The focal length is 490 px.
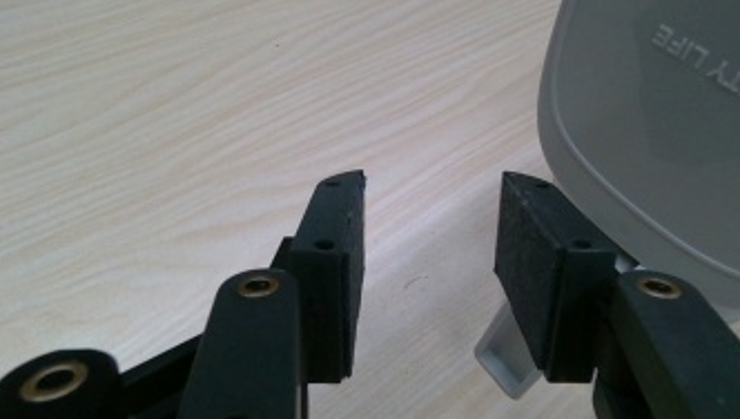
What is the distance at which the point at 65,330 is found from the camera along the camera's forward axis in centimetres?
19.5

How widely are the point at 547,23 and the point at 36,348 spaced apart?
1.169ft

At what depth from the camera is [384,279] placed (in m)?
0.213

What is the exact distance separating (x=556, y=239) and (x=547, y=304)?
11mm

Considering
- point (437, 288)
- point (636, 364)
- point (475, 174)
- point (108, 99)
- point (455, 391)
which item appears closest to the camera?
point (636, 364)

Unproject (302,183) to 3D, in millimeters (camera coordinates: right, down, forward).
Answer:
(-33, -13, 244)

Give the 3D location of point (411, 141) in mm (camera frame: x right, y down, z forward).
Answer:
(23, -37, 266)

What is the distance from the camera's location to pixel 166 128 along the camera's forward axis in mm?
265

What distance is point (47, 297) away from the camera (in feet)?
0.668

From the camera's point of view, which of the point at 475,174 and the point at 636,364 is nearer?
the point at 636,364

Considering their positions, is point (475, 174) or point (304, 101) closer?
point (475, 174)

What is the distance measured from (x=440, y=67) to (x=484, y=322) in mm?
174

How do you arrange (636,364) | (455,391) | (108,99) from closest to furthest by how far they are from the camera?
(636,364) < (455,391) < (108,99)

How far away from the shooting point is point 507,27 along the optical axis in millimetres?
341

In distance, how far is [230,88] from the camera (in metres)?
0.286

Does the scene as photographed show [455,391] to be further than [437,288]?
No

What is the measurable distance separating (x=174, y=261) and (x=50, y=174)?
0.277 feet

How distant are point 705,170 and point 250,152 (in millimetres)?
211

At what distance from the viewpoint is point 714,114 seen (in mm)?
84

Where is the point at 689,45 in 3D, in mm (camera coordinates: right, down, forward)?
(58, -29, 83)

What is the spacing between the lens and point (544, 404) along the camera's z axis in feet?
0.598

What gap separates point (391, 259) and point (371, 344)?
1.62 inches

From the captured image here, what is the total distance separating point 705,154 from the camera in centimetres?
8.9
